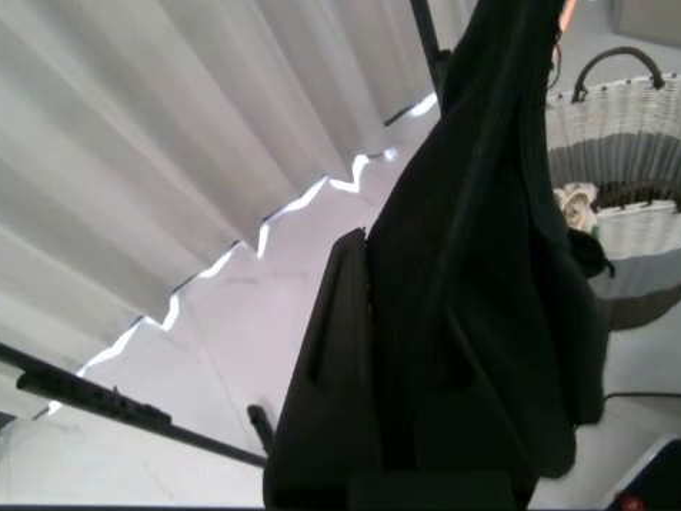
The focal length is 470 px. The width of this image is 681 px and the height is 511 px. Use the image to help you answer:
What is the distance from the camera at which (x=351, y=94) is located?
1457mm

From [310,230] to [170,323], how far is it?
58.5 centimetres

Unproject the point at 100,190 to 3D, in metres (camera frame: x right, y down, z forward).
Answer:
(-0.668, -0.181, 1.274)

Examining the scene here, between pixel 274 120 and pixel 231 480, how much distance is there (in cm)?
103.7

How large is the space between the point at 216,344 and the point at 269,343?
19.6 cm

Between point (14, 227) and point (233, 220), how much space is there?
610 mm

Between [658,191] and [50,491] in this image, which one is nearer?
[658,191]

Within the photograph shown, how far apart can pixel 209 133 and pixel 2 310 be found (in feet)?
2.619

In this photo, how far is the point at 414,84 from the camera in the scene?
5.395 feet

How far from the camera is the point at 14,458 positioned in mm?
1503

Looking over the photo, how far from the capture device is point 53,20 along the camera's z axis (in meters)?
0.982

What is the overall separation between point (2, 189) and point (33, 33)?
1.297ft

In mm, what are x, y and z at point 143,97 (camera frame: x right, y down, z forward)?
(-507, -407, 1179)

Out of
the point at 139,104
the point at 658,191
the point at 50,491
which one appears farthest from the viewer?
the point at 50,491

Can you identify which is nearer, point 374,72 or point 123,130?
point 123,130

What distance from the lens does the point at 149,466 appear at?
1322mm

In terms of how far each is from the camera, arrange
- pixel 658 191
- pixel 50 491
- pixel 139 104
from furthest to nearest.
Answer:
pixel 50 491
pixel 139 104
pixel 658 191

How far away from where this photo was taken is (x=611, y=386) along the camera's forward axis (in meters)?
1.016

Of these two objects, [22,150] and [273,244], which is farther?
[273,244]

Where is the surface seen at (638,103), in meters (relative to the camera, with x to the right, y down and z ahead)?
(0.581, -0.296, 0.903)

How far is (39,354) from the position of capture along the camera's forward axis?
1485 mm

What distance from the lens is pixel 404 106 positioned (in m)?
1.699

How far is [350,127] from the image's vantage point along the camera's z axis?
5.078ft
